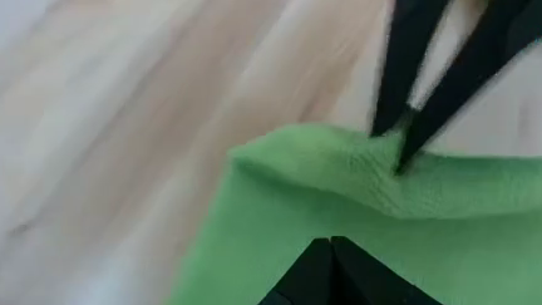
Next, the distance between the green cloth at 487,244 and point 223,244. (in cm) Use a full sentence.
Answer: distance from the green cloth at 487,244 to point 223,244 is roughly 10.3 centimeters
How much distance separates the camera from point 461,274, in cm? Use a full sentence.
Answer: The distance from the camera to point 461,274 is 15.1 centimeters.
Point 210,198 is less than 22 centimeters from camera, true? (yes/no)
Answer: Yes
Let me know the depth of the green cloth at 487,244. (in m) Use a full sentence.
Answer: Along the camera's viewing axis, the green cloth at 487,244 is 0.155 meters out.
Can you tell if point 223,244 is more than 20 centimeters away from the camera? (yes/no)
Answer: No
